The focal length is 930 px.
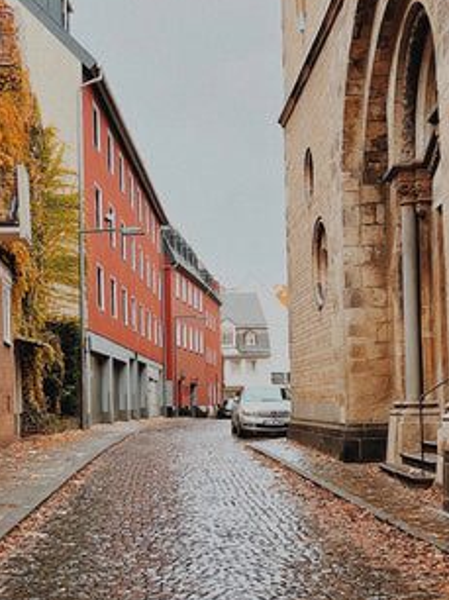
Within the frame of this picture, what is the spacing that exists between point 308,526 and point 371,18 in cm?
1050

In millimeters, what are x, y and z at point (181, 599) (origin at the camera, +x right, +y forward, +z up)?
(-304, 6395, -2114)

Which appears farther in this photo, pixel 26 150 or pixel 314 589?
pixel 26 150

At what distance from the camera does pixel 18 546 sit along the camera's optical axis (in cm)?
876

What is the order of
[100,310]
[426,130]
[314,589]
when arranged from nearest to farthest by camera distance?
1. [314,589]
2. [426,130]
3. [100,310]

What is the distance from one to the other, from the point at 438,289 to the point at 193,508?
665 centimetres

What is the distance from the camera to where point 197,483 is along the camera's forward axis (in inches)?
565

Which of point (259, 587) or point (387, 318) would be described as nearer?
point (259, 587)

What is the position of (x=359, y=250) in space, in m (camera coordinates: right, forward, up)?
(2.56, 18.00, 0.92)

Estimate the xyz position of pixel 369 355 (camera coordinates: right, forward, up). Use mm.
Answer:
(2768, 17945, -1097)

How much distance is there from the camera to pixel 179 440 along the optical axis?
87.4 ft

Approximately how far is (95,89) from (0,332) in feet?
57.6

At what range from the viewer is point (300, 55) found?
24711 mm

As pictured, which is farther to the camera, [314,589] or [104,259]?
[104,259]

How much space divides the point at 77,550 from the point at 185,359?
59.0 meters

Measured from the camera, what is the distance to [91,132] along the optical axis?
3618 cm

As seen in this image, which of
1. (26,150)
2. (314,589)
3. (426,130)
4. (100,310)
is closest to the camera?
(314,589)

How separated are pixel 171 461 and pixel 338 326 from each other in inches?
168

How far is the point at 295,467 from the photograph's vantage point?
1657 centimetres

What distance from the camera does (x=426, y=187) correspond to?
16.0 meters

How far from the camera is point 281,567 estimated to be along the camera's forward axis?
757cm

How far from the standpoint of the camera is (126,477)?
15402 mm

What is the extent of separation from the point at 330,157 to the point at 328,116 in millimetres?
948
